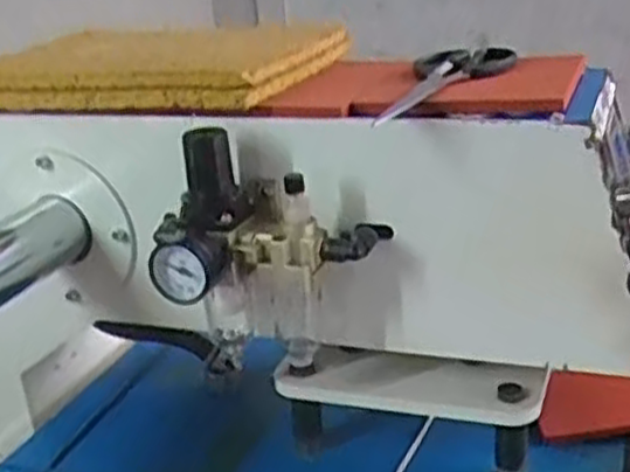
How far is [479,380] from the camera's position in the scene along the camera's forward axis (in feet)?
1.895

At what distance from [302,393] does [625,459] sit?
0.758ft

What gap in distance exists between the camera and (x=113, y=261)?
640 mm

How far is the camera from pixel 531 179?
0.500 m

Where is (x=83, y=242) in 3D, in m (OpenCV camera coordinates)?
(-0.170, 0.005, 0.643)

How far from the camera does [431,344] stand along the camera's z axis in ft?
1.898

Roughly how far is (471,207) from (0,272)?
1.216 ft

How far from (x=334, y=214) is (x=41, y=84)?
0.743 feet

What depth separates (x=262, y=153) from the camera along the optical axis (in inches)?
22.07

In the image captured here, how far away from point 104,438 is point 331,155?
306 millimetres

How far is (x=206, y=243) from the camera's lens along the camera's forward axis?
0.543 metres

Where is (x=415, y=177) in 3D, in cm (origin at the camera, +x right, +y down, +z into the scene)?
(6.2, -3.6, 52.9)

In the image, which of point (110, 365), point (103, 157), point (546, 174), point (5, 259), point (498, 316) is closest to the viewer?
point (546, 174)

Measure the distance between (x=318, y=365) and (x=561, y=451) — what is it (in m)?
0.186

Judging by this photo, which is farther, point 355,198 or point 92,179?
point 92,179

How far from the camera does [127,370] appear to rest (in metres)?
0.766

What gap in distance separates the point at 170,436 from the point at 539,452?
0.284 m

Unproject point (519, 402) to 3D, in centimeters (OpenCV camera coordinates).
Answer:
(13.5, 11.0, 56.4)

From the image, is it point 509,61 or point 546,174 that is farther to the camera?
point 509,61

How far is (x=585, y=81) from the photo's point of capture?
60.4 cm

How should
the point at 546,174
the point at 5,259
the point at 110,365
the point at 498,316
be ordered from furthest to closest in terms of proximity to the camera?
the point at 110,365 > the point at 5,259 > the point at 498,316 > the point at 546,174

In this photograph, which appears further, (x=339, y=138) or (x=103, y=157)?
(x=103, y=157)

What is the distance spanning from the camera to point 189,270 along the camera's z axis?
0.522 m
